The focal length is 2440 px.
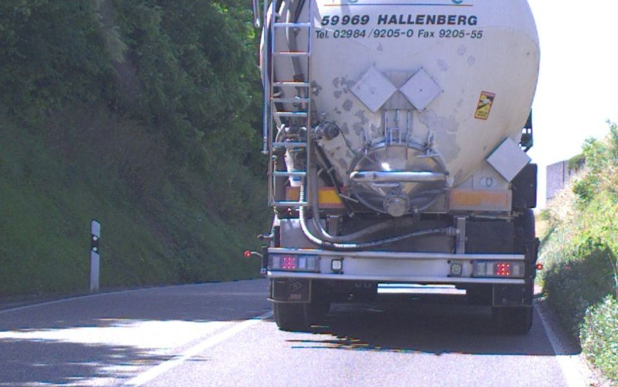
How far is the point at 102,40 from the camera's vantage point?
47.0 meters

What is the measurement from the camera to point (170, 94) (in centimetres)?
5267

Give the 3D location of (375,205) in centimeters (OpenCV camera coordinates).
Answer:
(59, 11, 2159)

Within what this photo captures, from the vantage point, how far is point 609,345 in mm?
18686

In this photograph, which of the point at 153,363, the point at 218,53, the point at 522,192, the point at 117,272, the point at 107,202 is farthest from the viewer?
the point at 218,53

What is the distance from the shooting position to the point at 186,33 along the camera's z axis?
54380mm

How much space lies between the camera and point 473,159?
69.3ft

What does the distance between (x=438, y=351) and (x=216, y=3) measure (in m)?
37.7

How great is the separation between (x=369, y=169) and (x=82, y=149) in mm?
25810

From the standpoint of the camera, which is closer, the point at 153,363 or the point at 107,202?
the point at 153,363

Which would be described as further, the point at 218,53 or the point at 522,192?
the point at 218,53

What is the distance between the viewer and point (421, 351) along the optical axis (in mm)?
20926

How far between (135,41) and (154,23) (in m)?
1.78

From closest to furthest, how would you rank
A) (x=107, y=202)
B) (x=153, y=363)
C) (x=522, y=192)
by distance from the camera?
(x=153, y=363) < (x=522, y=192) < (x=107, y=202)

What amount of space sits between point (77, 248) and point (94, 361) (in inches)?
764

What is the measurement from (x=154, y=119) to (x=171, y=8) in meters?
6.92

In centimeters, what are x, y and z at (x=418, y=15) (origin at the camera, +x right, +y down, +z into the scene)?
(94, -152, 2093)

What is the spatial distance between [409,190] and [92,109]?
29368 millimetres

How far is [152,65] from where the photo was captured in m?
53.7

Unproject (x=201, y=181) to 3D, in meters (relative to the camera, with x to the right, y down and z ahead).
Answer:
(-2.56, -0.29, 58.02)

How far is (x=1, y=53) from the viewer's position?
43085 millimetres

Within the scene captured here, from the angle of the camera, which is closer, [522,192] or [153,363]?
[153,363]

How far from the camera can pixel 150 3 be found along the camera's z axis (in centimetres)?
5008
